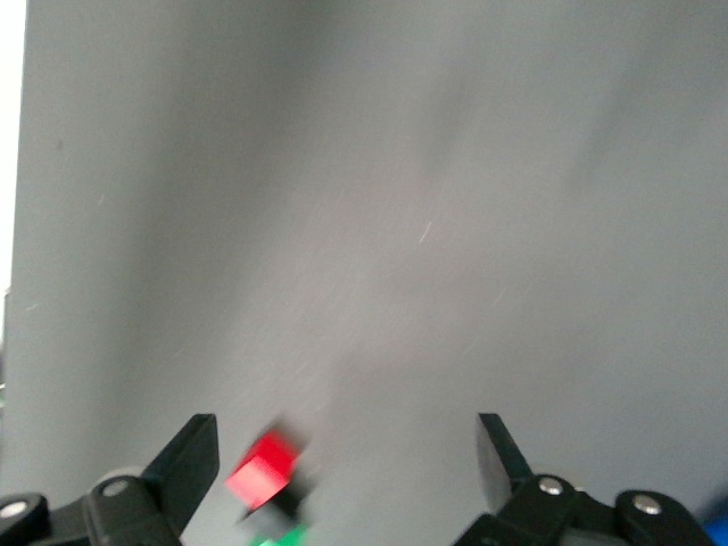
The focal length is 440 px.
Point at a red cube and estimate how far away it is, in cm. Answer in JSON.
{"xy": [264, 471], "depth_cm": 35.1}
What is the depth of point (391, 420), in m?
0.357
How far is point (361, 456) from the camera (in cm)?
37.2
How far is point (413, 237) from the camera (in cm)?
31.0
